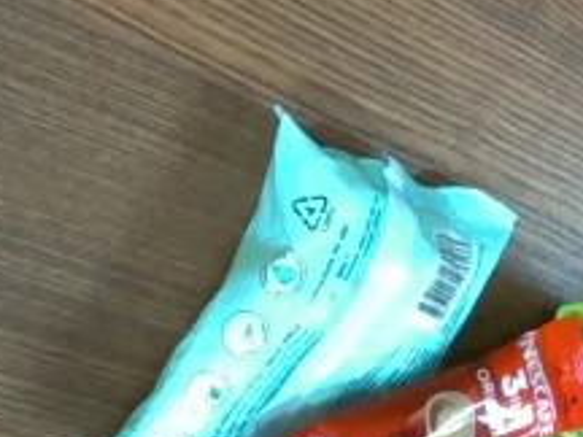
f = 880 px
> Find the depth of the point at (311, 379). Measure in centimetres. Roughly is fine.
Relative to the camera, the point at (311, 379) sits at a depth of 24 cm.
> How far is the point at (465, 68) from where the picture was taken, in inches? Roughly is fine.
Measured from the camera, the point at (465, 68) is 10 in away.
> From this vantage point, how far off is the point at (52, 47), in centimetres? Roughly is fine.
Looking through the camera, the point at (52, 47) is about 22 cm away.
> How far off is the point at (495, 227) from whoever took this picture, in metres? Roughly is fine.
The depth of the point at (495, 227) is 0.26 m.
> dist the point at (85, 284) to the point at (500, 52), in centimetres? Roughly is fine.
A string stretched from the point at (85, 284) to the point at (500, 52) would measure 14 cm.
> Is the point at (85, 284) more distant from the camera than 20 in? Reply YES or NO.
NO
